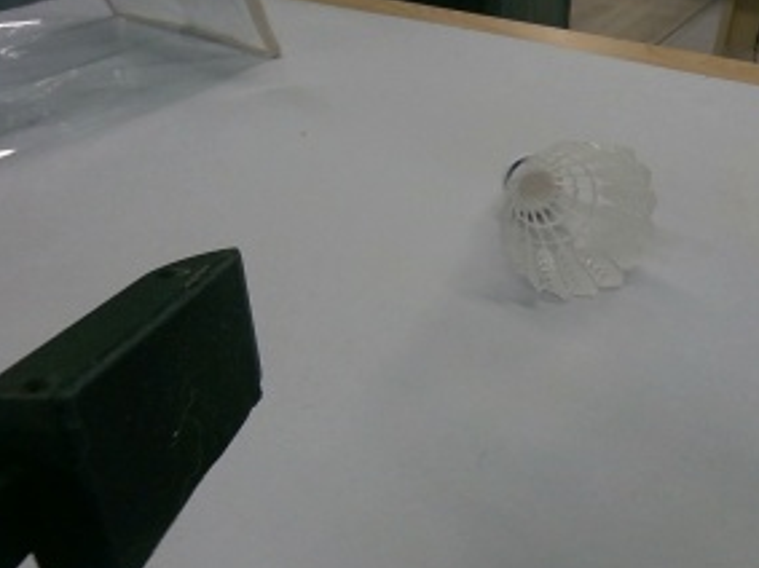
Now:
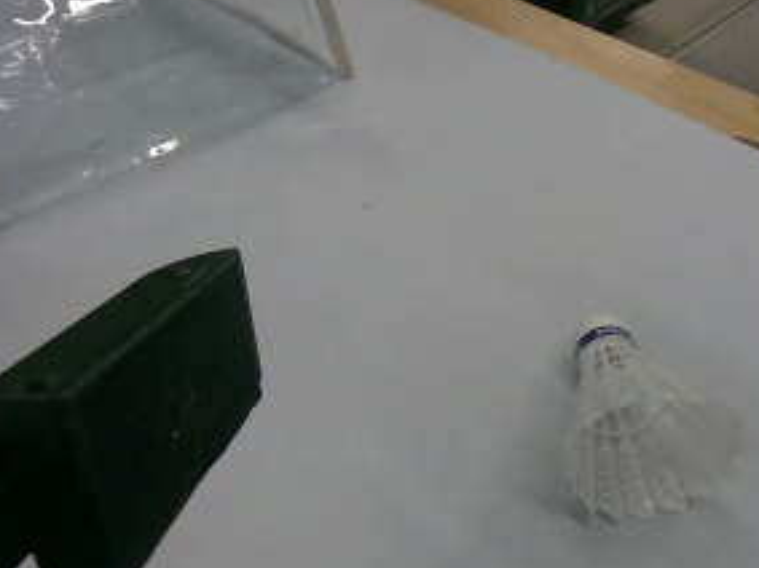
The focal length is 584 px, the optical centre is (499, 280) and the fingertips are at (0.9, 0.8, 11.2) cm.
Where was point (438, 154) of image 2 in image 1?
[367, 95]
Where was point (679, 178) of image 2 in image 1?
[586, 88]
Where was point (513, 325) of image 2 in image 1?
[447, 190]
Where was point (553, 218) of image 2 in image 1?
[477, 123]
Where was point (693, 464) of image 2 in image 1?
[624, 247]
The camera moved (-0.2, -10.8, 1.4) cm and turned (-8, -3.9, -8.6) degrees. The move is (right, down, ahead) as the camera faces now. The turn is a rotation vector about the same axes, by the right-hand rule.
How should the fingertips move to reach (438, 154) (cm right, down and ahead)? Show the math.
In image 1: (367, 95)
Lens distortion: small
Corrected for the turn = (367, 95) rotated by (8, 3.9, 8.6) degrees = (438, -12)
Shift in y = -12 − 154 = -166 px
Pixels from centre = -12 − 280 = -292 px
Depth = (focal length × move down − pixels from centre × move ahead) / shift = (584 × (-10.8) − (-292) × 1.4) / (-166) = (-6307.2 − (-408.8)) / (-166) = -5898.4 / (-166) = 35.5 cm
Right of the camera = (x − centre x) × depth / focal length = (438 − 499) × 35.5 / 584 = -3.7 cm
Down from the camera = (y − centre y) × depth / focal length = (154 − 280) × 35.5 / 584 = -7.7 cm
From the fingertips = (right, down, depth) − fingertips = (-3.7, -7.7, 35.5) − (0.9, 0.8, 11.2) = (-4.6, -8.5, 24.3) cm
Would the fingertips close on that exact spot? no
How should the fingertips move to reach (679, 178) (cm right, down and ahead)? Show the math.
In image 1: (586, 88)
Lens distortion: small
Corrected for the turn = (586, 88) rotated by (8, 3.9, 8.6) degrees = (670, 9)
Shift in y = 9 − 178 = -169 px
Pixels from centre = 9 − 280 = -271 px
Depth = (focal length × move down − pixels from centre × move ahead) / shift = (584 × (-10.8) − (-271) × 1.4) / (-169) = (-6307.2 − (-379.4)) / (-169) = -5927.8 / (-169) = 35.1 cm
Right of the camera = (x − centre x) × depth / focal length = (679 − 499) × 35.1 / 584 = 10.8 cm
Down from the camera = (y − centre y) × depth / focal length = (178 − 280) × 35.1 / 584 = -6.1 cm
From the fingertips = (right, down, depth) − fingertips = (10.8, -6.1, 35.1) − (0.9, 0.8, 11.2) = (9.9, -6.9, 23.9) cm
Would the fingertips close on that exact spot? no
